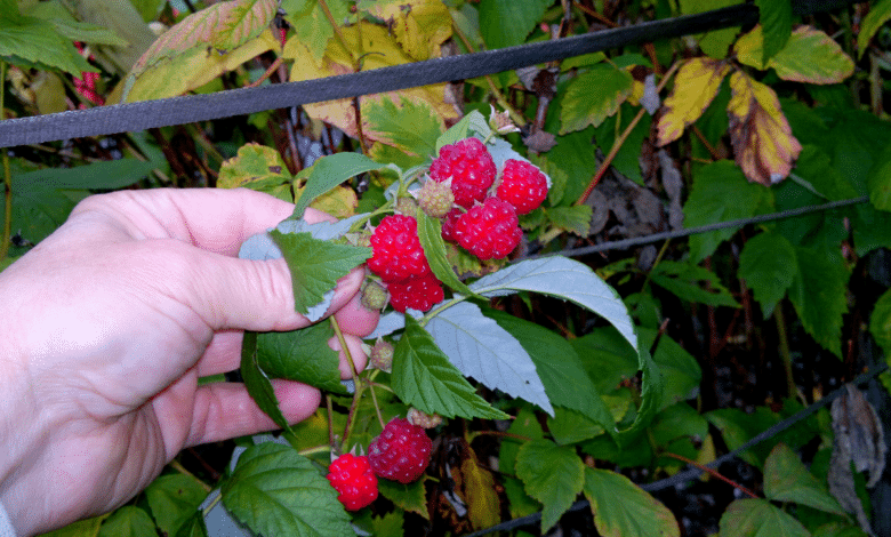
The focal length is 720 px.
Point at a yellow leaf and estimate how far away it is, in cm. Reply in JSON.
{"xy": [372, 58], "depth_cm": 28.1}
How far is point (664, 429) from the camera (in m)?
0.376
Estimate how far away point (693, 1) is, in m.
0.312
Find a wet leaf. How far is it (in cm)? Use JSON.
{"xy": [799, 56], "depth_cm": 31.1}
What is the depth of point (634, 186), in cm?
34.5
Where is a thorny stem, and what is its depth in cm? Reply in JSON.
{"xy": [623, 139], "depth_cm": 32.5}
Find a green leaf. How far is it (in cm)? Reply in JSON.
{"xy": [86, 176], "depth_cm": 33.5}
